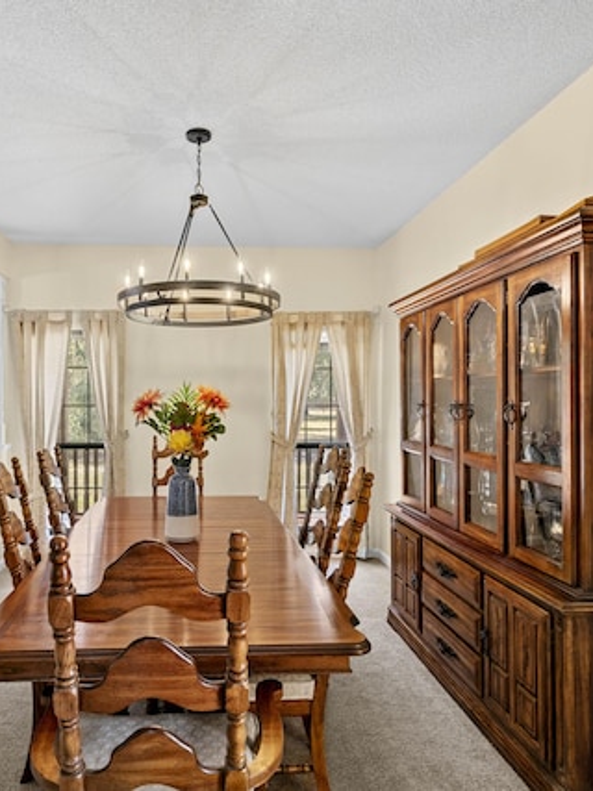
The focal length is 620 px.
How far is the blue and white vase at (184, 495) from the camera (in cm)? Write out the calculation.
Edges: (181, 457), (181, 543)
Physical size: about 38.3 cm
Apparent size = 543 - 457 = 86 px
Depth = focal length * physical size / apparent size = 620 * 38.3 / 86 = 276.1 cm
